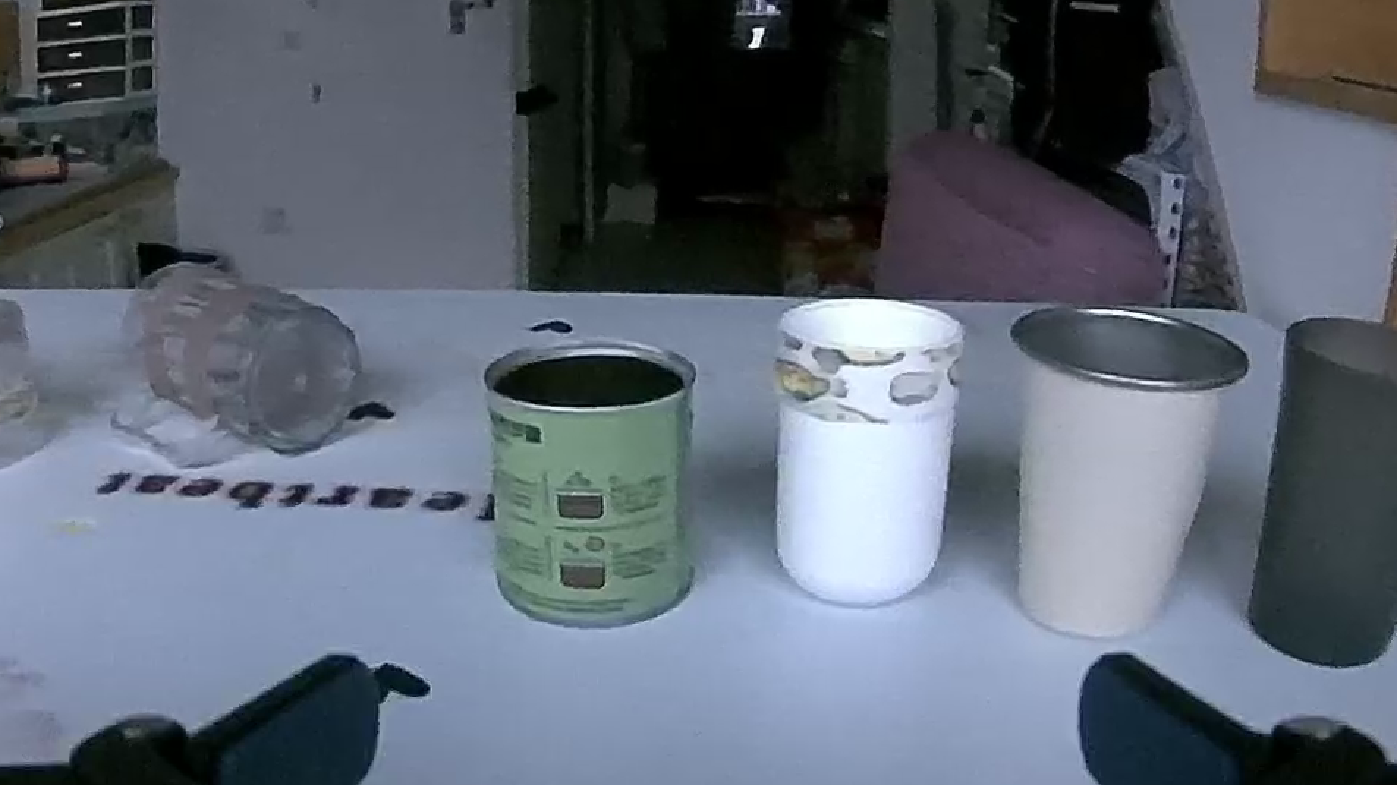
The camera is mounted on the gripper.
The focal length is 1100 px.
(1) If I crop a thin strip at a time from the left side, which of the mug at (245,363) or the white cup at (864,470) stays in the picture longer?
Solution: The white cup.
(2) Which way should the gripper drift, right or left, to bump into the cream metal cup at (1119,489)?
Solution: Right.
